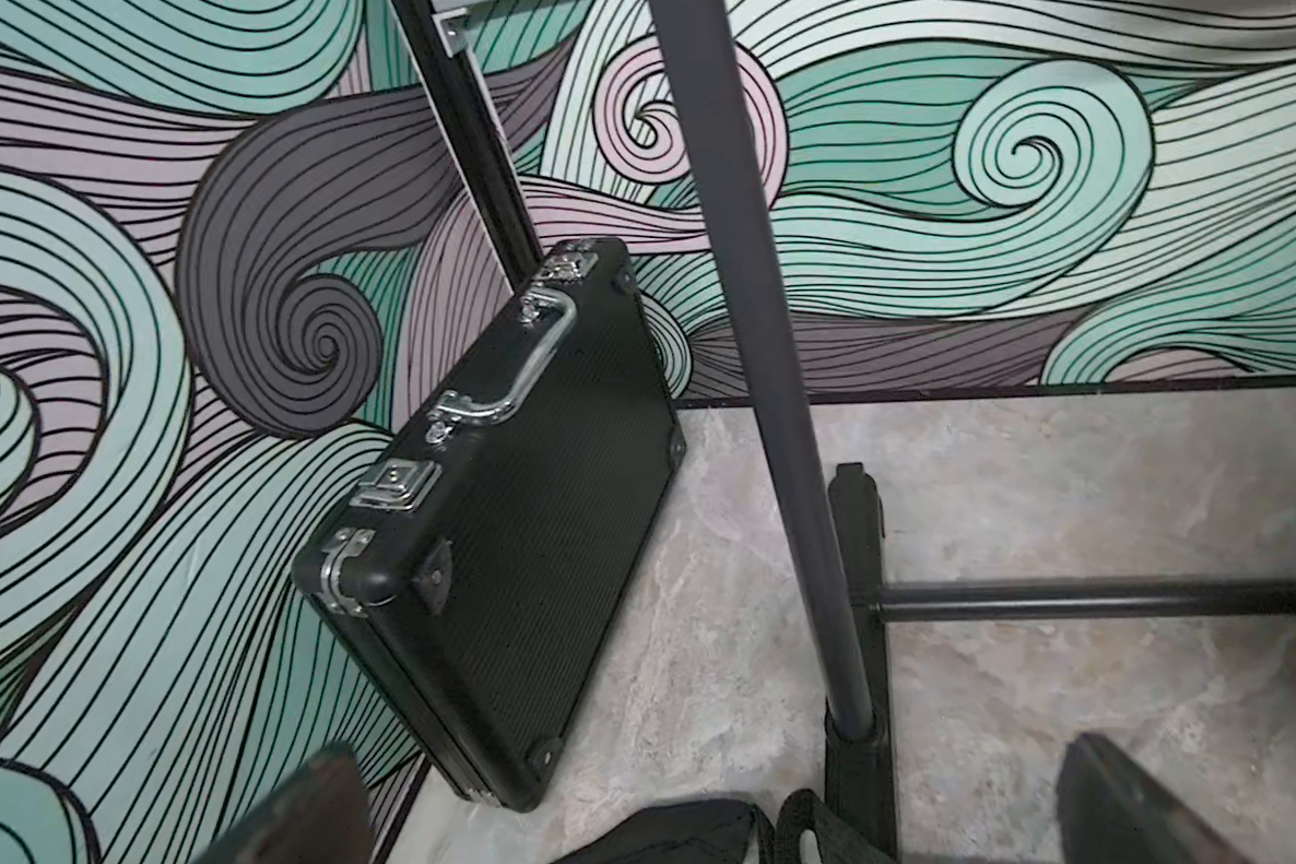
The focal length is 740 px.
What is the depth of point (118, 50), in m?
0.371
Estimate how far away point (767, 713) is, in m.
0.463
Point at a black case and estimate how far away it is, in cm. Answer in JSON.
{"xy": [516, 516], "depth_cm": 41.1}
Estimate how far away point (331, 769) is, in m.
0.085
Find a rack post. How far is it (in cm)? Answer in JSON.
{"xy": [729, 186], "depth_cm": 23.4}
